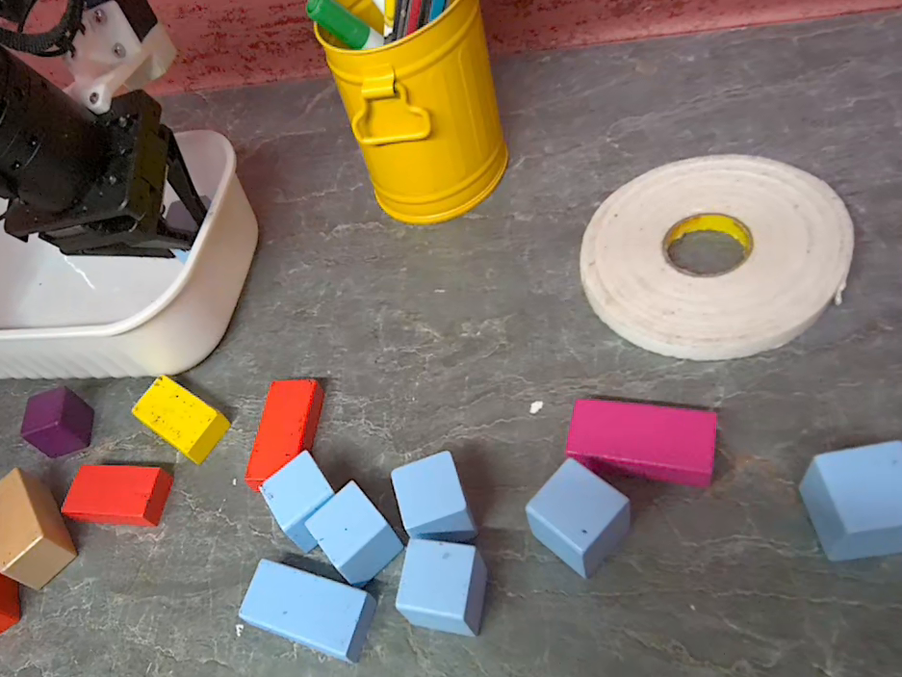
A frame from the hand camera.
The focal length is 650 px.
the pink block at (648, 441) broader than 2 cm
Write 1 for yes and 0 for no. 1
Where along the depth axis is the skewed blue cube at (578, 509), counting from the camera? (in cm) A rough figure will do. 27
